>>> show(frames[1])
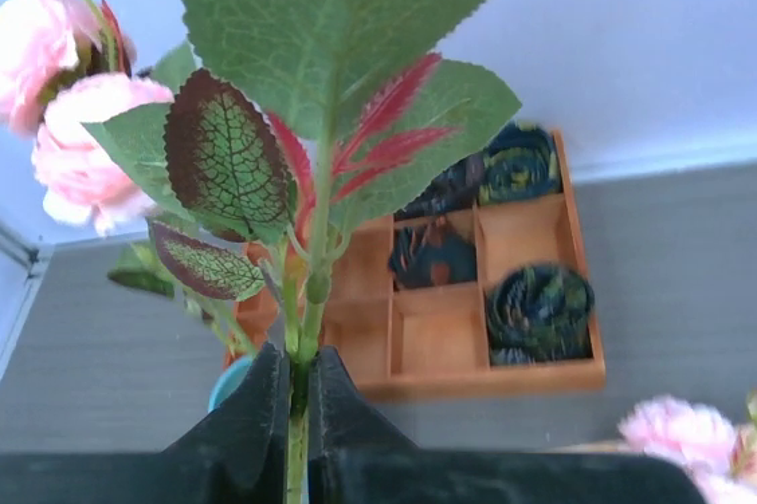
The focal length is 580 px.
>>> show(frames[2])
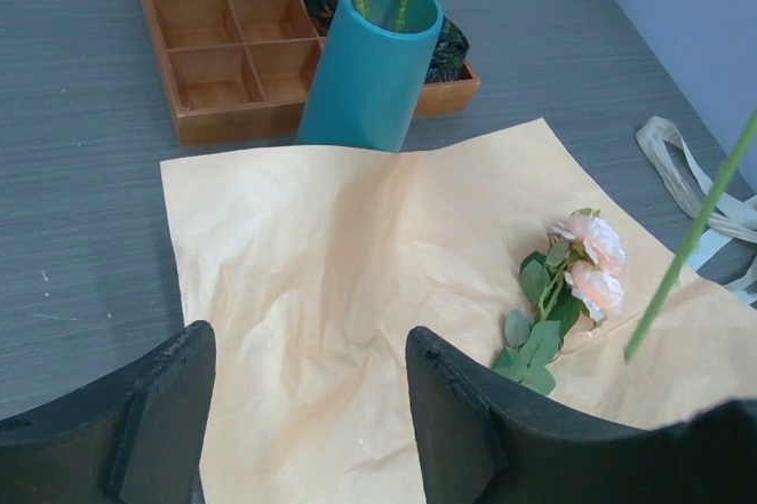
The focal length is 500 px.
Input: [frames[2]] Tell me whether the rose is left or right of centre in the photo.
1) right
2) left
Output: 1
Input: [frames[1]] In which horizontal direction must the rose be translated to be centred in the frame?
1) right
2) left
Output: 2
